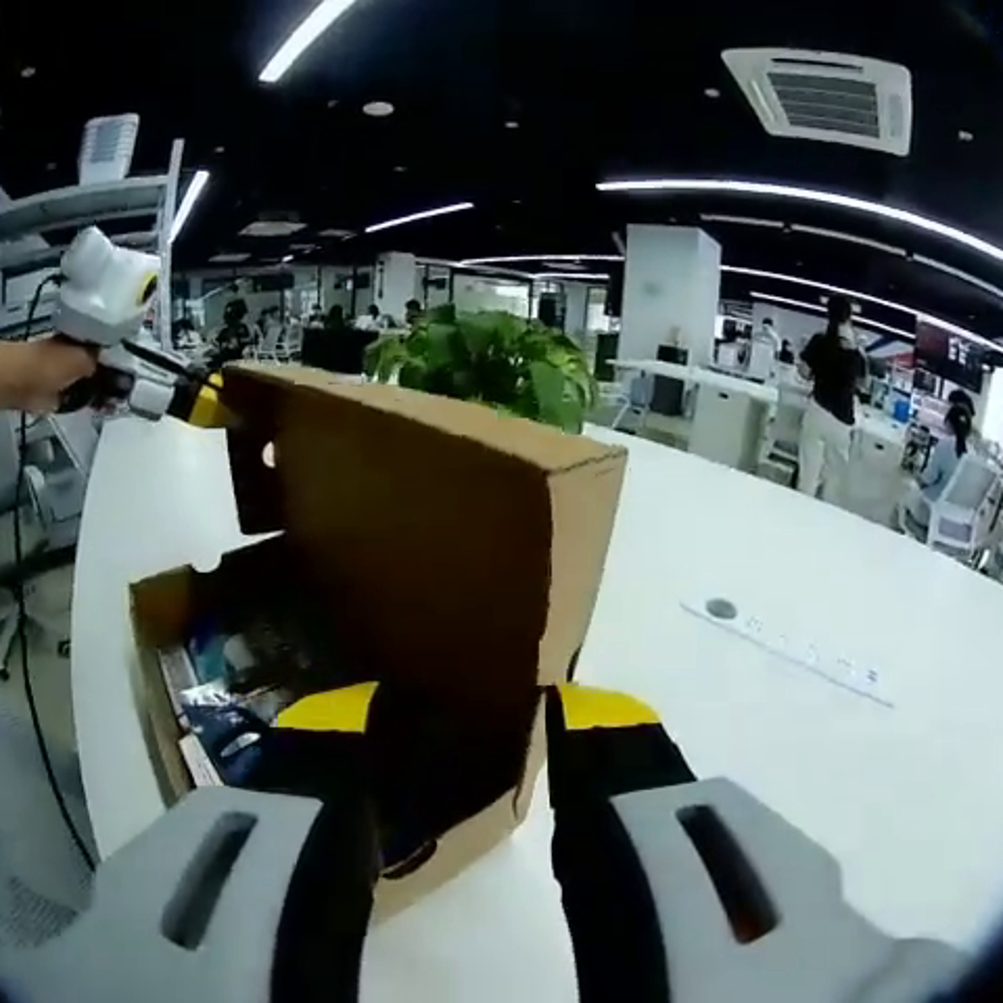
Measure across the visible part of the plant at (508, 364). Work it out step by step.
True span ≈ 34.4 cm
Edge pixels: (392, 334), (594, 386)
Span in pixels = √((594 − 392)² + (386 − 334)²) = 209 px
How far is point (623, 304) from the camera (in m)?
5.130
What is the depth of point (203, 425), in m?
0.277
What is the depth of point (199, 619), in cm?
32.5
